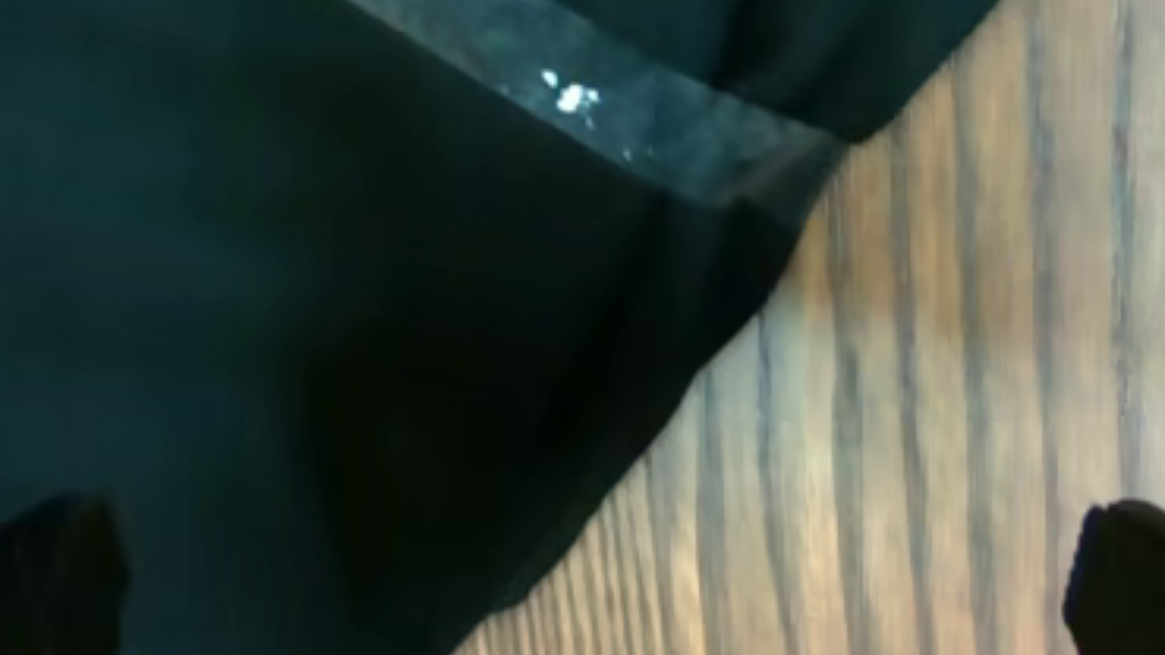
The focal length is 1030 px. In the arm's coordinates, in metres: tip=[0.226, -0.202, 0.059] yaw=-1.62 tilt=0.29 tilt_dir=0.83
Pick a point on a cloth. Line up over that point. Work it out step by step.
Cloth: at (70, 225)
Spot straight below the gripper: (682, 332)
Gap right in the picture ≈ -0.099 m
Gap up in the picture ≈ 0.009 m
Picture right, in the arm's axes = (cos(yaw), sin(yaw)) = (cos(-1.62), sin(-1.62)) = (-0.049, -0.999)
Picture up, in the arm's axes = (-sin(yaw), cos(yaw)) = (0.999, -0.049)
Move = gap right · picture right + gap up · picture up = -0.099 · (-0.049, -0.999) + 0.009 · (0.999, -0.049) = (0.014, 0.098) m
New position = tip + move = (0.226, -0.202) + (0.014, 0.098) = (0.240, -0.104) m
Length of the move = √(0.014² + 0.098²) = 0.099 m
Lined up before the move (within 0.02 m)? 0.099 ≥ 0.02, so no
